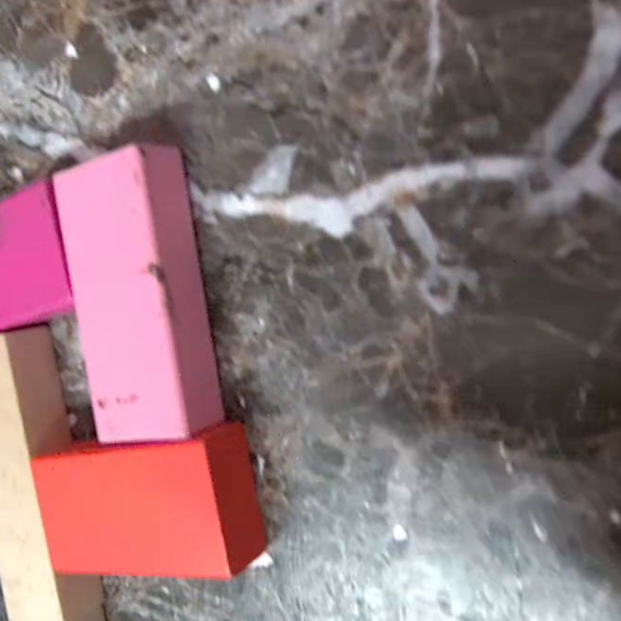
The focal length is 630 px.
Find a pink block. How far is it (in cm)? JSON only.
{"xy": [125, 201], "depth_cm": 13.8}
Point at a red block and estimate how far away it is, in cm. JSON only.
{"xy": [150, 506], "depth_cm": 14.5}
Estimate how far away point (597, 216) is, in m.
0.106
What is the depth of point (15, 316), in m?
0.162
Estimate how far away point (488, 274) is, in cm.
11.6
